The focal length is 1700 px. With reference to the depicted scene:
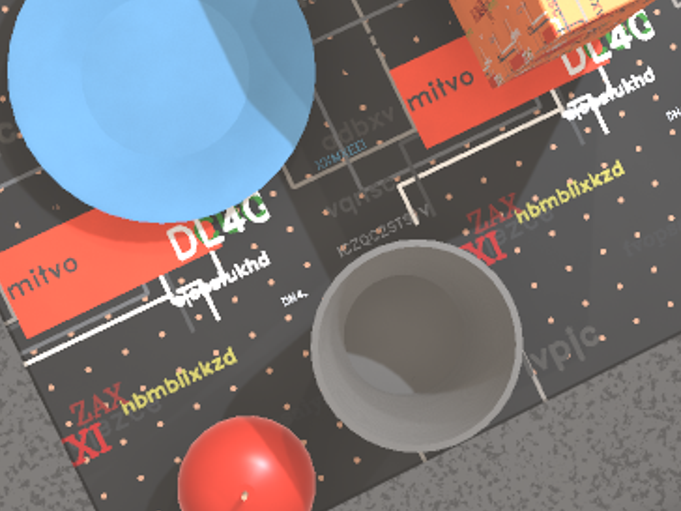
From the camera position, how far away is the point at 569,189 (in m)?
0.819

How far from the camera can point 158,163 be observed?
808 millimetres

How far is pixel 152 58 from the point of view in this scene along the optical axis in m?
0.810

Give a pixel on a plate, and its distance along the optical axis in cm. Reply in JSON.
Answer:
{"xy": [161, 72], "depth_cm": 81.0}

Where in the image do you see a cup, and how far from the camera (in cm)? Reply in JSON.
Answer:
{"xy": [416, 345], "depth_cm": 81.3}

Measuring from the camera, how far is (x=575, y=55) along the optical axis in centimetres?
81.9

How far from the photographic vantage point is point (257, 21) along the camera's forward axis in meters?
0.805
